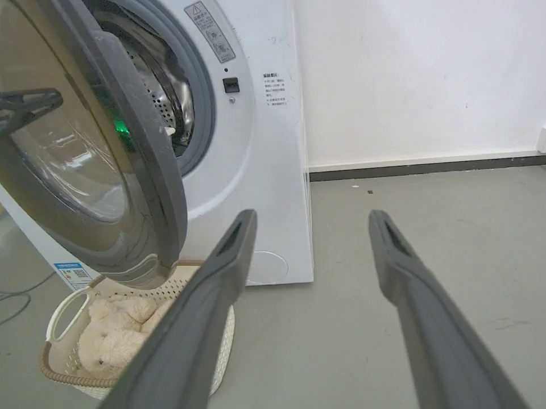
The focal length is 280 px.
(1) What's the depth to the laundry basket at pixel (x=55, y=318)?
Solution: About 52.3cm from the camera.
(2) How far is the spot at (x=186, y=59) from the spot at (x=291, y=243)?
Solution: approx 38.3cm
(3) Guess how far the spot at (x=145, y=308) is from the lens.
Solution: Estimated at 55.9cm.
(4) how far away is the spot at (x=291, y=243) from the camera in this shot
Solution: It's about 59.6cm away.
